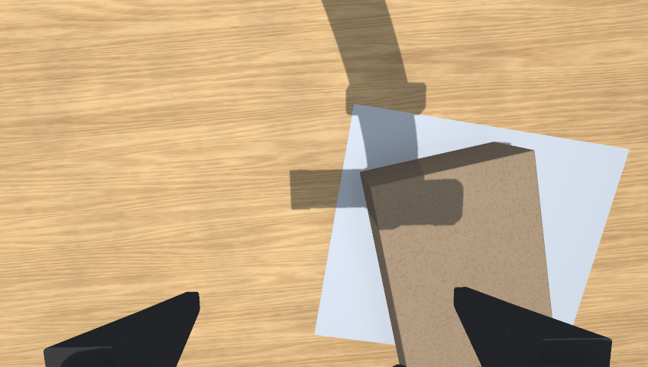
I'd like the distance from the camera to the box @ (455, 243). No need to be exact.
341 mm.

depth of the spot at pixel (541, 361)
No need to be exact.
96 mm.

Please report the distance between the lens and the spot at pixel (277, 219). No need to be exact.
410 mm.

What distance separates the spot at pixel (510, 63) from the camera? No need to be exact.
384 mm.

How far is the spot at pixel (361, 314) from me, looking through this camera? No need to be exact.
436 mm.

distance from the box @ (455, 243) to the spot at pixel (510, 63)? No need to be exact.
193 mm.

